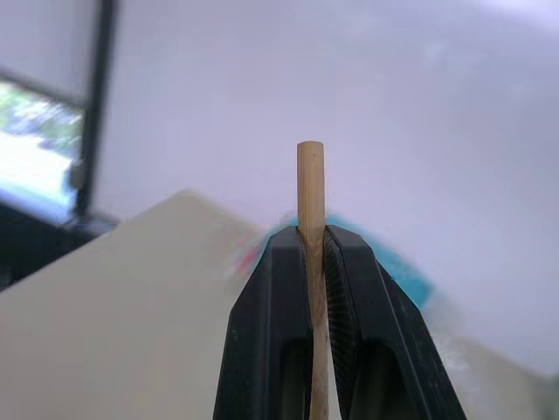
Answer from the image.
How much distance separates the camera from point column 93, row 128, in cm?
Roughly 87.3 cm from the viewpoint.

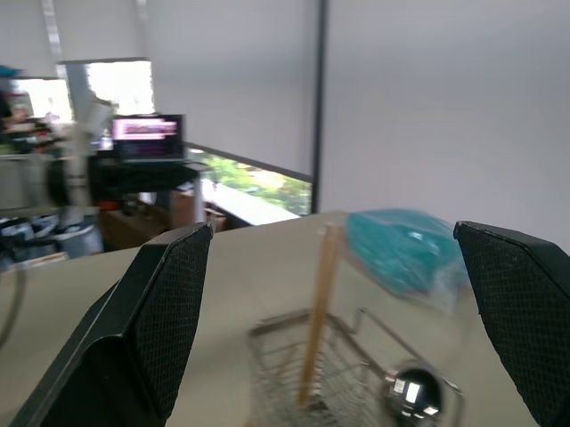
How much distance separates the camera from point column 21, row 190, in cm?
Roughly 31.3 cm from the viewpoint.

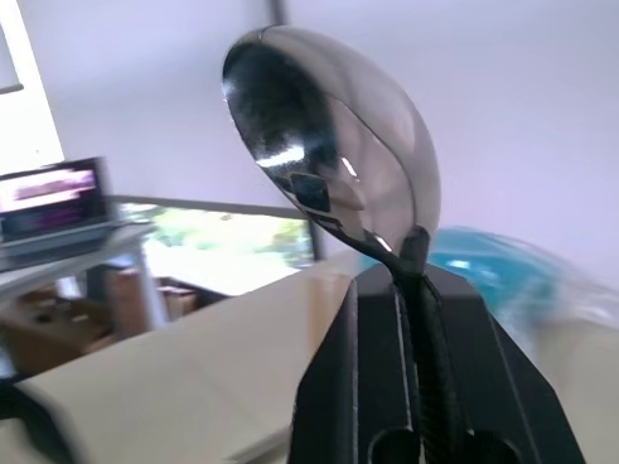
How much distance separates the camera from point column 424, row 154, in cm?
Roughly 9.8 cm from the viewpoint.

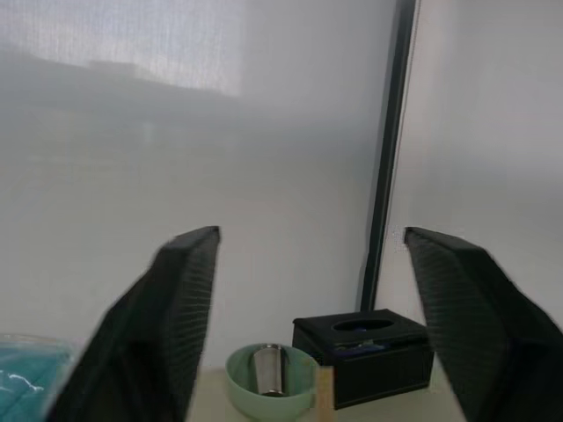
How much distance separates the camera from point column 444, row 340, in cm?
Roughly 8.1 cm from the viewpoint.

